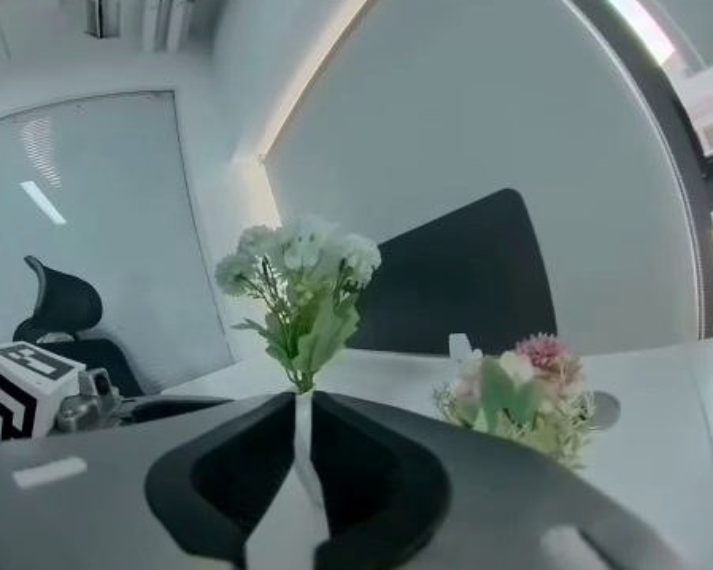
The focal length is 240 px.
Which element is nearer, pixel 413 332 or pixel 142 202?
pixel 413 332

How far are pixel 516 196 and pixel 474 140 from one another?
0.244 meters

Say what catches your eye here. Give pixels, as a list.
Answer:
- black office chair (64, 307)

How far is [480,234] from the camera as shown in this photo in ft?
1.100

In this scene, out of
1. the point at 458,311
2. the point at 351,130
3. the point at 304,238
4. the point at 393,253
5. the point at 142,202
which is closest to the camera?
the point at 304,238

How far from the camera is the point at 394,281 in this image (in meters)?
0.484

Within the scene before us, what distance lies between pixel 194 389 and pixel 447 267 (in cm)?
83.2

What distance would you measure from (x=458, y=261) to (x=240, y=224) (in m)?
1.012

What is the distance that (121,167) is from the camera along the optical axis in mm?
717

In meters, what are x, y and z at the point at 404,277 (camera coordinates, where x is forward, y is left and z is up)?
(0.463, -0.091, 0.015)

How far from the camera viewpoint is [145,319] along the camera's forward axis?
2.455ft

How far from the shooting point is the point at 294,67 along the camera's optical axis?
0.657m

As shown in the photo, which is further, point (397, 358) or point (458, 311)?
point (397, 358)

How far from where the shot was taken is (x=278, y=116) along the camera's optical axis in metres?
0.881

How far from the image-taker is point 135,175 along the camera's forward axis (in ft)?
2.505

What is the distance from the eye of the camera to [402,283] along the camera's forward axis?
1.540 feet

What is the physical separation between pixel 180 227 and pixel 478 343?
116.9 cm

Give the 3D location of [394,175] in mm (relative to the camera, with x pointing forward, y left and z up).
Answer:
(605, -107, 287)
